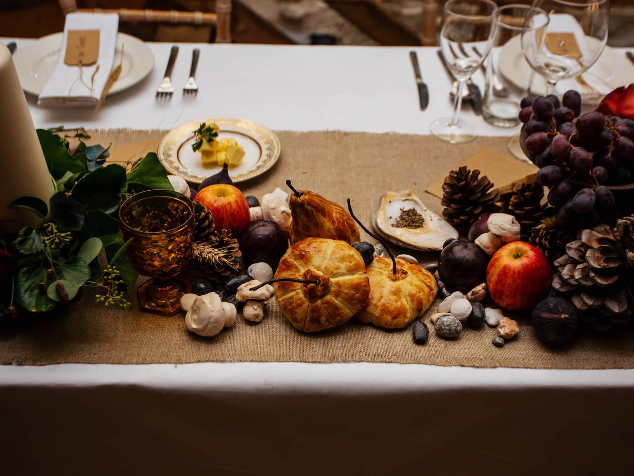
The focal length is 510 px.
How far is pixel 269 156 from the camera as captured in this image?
1025mm

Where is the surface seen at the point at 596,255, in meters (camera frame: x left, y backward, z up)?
(-0.35, -0.64, -0.02)

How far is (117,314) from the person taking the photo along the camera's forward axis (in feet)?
2.33

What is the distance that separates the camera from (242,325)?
703mm

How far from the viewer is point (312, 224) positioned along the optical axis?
735mm

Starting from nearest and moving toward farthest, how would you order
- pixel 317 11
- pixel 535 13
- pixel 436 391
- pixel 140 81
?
pixel 436 391 → pixel 535 13 → pixel 140 81 → pixel 317 11

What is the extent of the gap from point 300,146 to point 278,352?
21.4 inches

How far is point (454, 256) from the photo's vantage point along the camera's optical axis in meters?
0.73

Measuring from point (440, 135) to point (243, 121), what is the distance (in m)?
0.43

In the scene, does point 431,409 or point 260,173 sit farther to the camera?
point 260,173

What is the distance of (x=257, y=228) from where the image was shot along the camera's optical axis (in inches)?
30.0

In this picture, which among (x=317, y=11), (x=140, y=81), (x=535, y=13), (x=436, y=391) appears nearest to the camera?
(x=436, y=391)

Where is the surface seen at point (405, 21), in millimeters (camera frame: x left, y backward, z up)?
(-549, -3150, 1347)

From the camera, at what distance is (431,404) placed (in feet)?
2.16

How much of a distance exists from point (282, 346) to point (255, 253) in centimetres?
15

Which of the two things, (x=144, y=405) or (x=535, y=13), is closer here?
(x=144, y=405)

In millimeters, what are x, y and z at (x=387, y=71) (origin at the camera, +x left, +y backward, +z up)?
(-187, -1345, 442)

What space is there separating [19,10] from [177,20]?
1.41 meters

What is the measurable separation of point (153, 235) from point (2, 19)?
2511 millimetres

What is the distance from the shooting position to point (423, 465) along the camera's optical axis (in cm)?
74

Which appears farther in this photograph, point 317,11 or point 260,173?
point 317,11

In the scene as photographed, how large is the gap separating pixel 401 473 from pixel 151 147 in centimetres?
77

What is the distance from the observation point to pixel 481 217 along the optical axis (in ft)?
2.65
